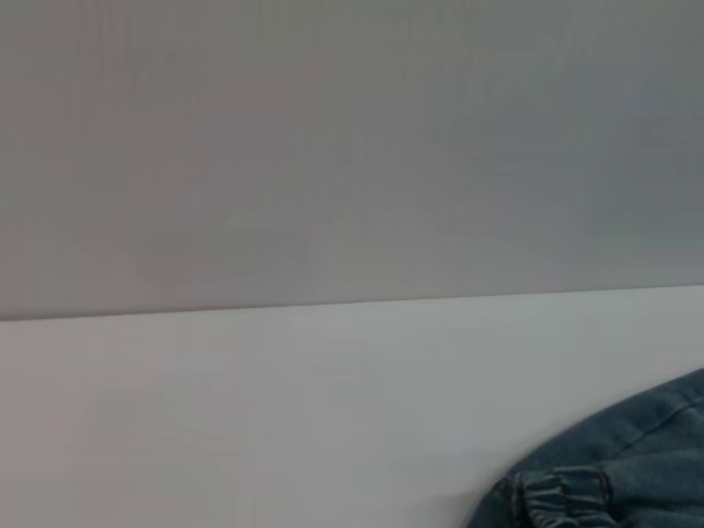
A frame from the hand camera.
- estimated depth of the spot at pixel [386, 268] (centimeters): 43.0
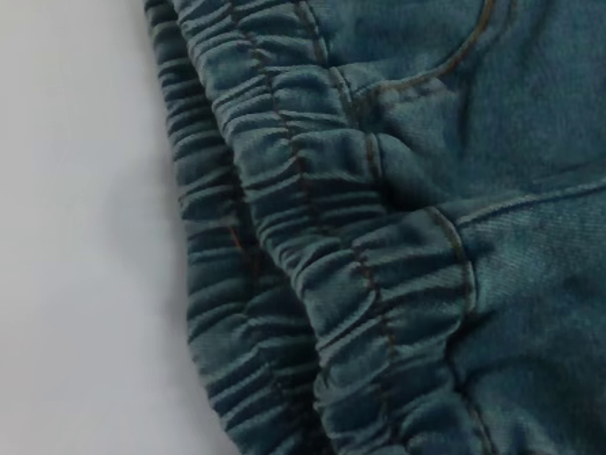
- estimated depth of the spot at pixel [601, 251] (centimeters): 24.9
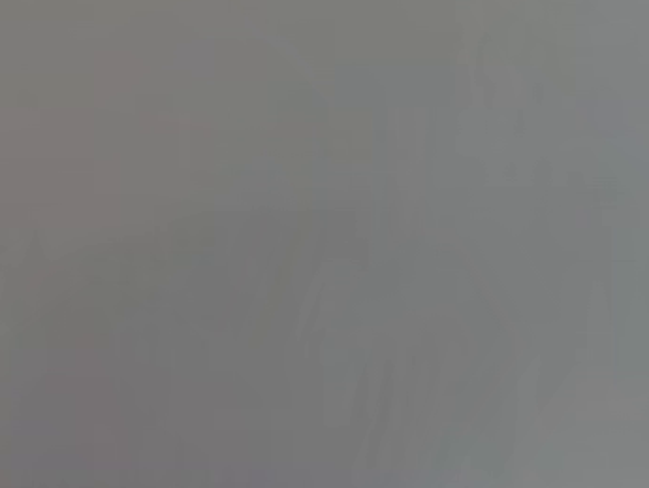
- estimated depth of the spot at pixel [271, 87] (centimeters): 40.8
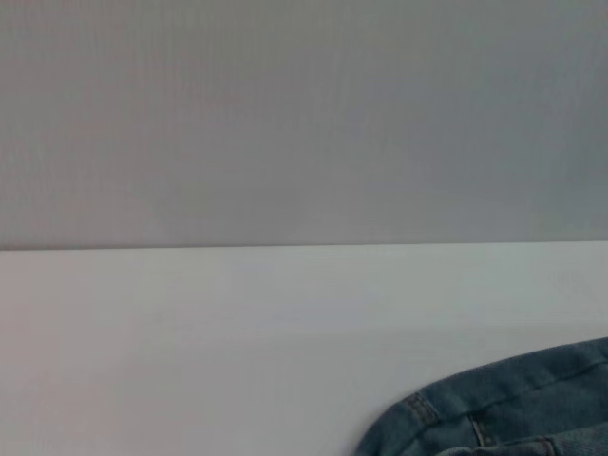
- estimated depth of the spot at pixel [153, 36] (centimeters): 32.8
